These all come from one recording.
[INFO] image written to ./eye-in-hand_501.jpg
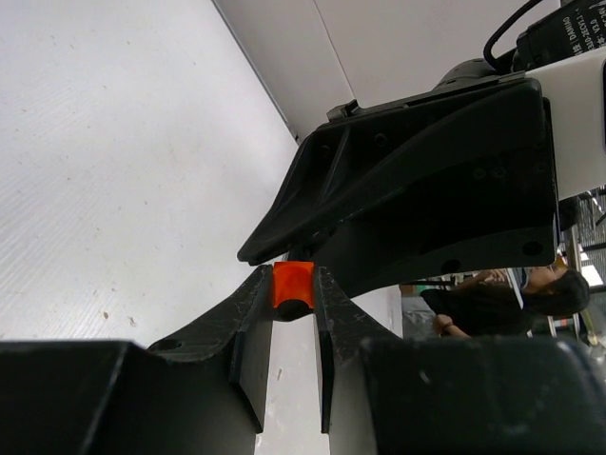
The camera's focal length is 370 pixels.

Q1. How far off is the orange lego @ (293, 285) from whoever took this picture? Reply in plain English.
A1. The depth at the orange lego @ (293, 285) is 13.7 cm.

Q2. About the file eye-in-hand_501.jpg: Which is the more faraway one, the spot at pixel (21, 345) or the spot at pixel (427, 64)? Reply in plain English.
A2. Of the spot at pixel (21, 345) and the spot at pixel (427, 64), the camera is farther from the spot at pixel (427, 64).

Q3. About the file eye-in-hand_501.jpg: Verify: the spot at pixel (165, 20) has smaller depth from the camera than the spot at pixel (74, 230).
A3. no

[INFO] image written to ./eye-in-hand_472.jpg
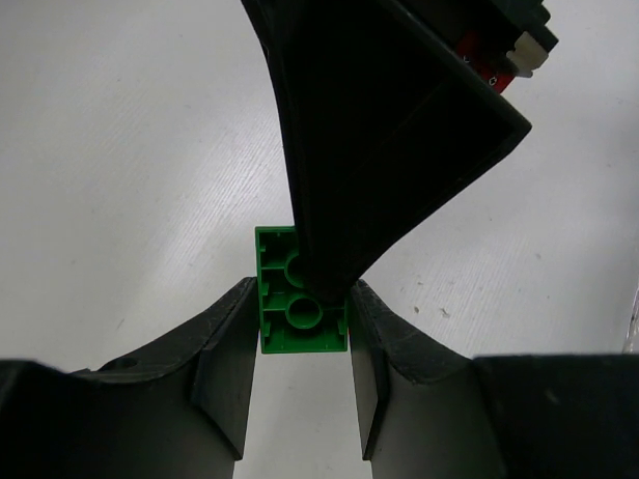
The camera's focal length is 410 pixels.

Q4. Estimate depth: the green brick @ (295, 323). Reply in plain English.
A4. The camera is separated from the green brick @ (295, 323) by 14.1 cm.

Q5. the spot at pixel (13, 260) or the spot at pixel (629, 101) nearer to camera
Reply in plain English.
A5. The nearer to the camera, of the spot at pixel (13, 260) and the spot at pixel (629, 101), is the spot at pixel (13, 260).

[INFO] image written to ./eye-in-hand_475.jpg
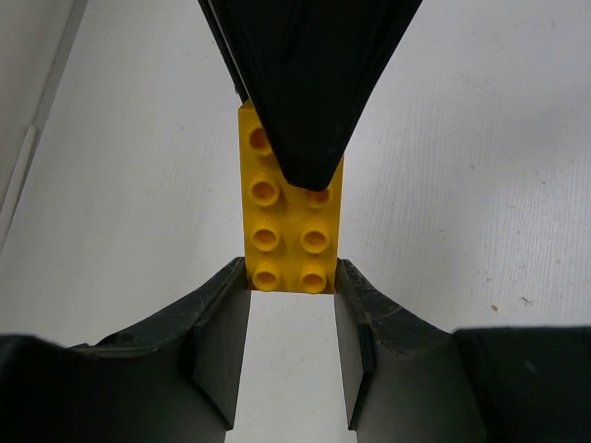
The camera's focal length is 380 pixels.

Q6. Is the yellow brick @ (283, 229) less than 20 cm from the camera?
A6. yes

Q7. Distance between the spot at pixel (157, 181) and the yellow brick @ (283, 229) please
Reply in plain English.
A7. From the spot at pixel (157, 181) to the yellow brick @ (283, 229) it is 30.8 cm.

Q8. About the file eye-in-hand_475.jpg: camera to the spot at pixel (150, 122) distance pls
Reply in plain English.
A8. The spot at pixel (150, 122) sits 41.7 cm from the camera.

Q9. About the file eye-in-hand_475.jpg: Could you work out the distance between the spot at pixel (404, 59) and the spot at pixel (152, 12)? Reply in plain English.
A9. A string stretched from the spot at pixel (404, 59) to the spot at pixel (152, 12) would measure 29.6 cm.

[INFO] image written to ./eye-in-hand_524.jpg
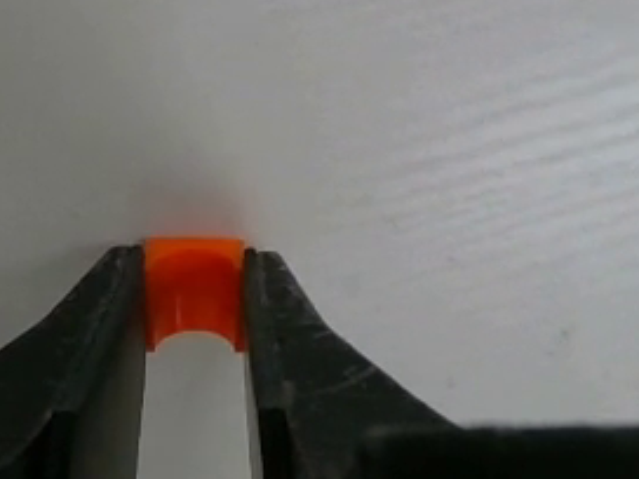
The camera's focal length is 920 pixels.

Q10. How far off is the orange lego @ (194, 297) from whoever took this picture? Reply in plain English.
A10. The estimated depth of the orange lego @ (194, 297) from the camera is 14.4 cm.

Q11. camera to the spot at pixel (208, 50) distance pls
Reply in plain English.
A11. The spot at pixel (208, 50) lies at roughly 13.8 cm from the camera.

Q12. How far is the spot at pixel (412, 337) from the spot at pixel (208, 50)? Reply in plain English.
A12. The real-world distance between the spot at pixel (412, 337) and the spot at pixel (208, 50) is approximately 6.3 cm.

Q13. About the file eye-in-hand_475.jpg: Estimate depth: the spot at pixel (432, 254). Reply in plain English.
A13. From the lens, the spot at pixel (432, 254) is about 34.5 cm away.

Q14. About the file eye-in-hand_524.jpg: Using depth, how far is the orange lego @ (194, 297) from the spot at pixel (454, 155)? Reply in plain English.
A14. Taking depth into account, the orange lego @ (194, 297) and the spot at pixel (454, 155) are 4.8 cm apart.

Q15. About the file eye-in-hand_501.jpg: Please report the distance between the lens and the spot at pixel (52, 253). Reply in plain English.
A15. The camera is separated from the spot at pixel (52, 253) by 30.2 cm.

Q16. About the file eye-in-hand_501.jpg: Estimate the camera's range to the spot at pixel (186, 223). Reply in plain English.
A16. The z-distance from the camera to the spot at pixel (186, 223) is 45.2 cm.

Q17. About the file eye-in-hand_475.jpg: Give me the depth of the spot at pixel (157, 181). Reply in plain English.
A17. The distance from the camera to the spot at pixel (157, 181) is 40.0 cm.

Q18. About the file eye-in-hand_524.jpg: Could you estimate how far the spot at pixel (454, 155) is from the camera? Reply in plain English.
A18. The camera is separated from the spot at pixel (454, 155) by 15.2 cm.

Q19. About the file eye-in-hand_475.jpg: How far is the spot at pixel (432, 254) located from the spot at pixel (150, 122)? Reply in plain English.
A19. The real-world distance between the spot at pixel (432, 254) and the spot at pixel (150, 122) is approximately 32.1 cm.

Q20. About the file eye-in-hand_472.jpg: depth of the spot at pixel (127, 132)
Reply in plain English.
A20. The distance between the lens and the spot at pixel (127, 132) is 36.7 cm.

